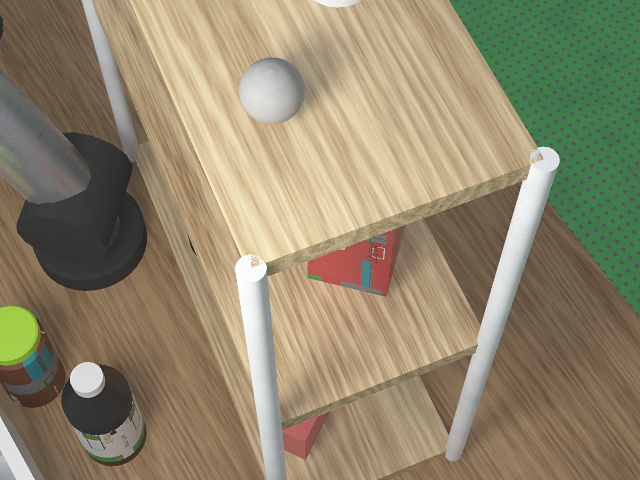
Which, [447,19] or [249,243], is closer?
[249,243]

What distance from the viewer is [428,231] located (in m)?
0.99

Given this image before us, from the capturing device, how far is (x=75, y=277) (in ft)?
4.13

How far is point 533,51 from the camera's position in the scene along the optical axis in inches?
90.25

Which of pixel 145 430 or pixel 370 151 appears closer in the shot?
pixel 370 151

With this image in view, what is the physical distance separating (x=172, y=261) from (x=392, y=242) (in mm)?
483

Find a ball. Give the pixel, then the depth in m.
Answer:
(272, 90), 0.680 m

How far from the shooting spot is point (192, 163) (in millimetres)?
1022

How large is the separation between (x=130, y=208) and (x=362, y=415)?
1.141 ft

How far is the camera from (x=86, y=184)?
118.6 centimetres

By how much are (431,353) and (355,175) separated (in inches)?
11.11

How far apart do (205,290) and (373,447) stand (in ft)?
0.83

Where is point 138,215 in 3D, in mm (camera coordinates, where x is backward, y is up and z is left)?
(-1292, 27, 201)

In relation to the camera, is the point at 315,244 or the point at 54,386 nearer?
the point at 315,244

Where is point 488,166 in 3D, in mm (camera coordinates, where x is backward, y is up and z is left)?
(-697, 44, -101)

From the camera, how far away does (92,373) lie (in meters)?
1.07

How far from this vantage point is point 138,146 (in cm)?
135.5

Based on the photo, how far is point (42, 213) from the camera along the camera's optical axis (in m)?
1.17
